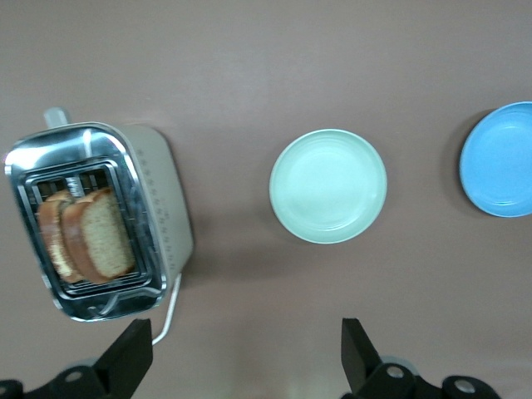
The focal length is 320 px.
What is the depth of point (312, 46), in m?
0.525
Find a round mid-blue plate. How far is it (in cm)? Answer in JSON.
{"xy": [495, 160], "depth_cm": 56.7}
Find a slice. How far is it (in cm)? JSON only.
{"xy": [95, 234], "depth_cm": 36.8}
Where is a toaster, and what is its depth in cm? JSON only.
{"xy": [80, 158], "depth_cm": 37.2}
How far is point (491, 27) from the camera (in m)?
0.526
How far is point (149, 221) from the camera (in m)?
0.396
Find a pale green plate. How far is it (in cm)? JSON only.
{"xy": [327, 180], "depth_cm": 56.9}
